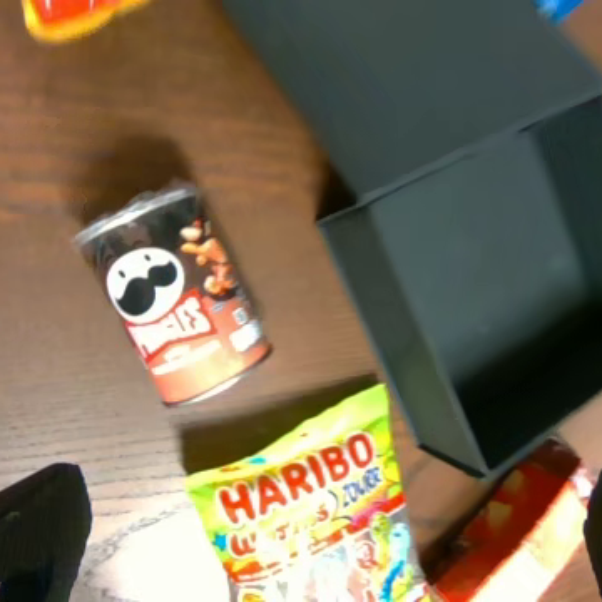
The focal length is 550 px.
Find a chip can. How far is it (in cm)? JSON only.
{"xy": [153, 249], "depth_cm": 26.8}
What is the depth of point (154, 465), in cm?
33.2
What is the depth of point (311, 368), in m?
0.368
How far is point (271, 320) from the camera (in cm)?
35.7
